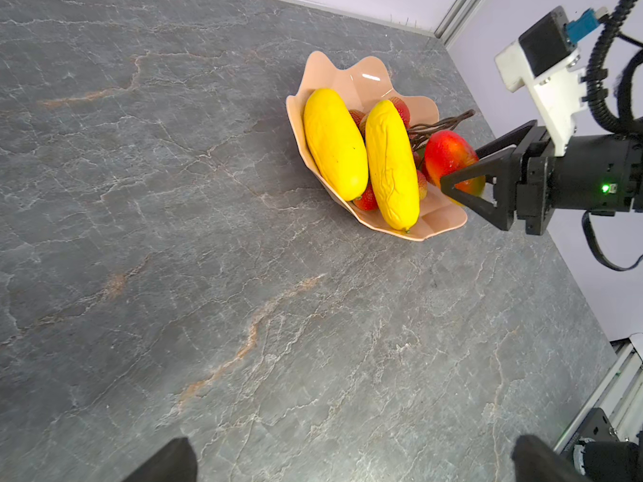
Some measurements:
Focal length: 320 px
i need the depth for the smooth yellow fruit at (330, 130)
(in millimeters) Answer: 332 millimeters
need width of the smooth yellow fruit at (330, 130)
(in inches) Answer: 2.1 inches
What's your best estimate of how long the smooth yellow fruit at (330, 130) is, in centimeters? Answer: 11.3 centimeters
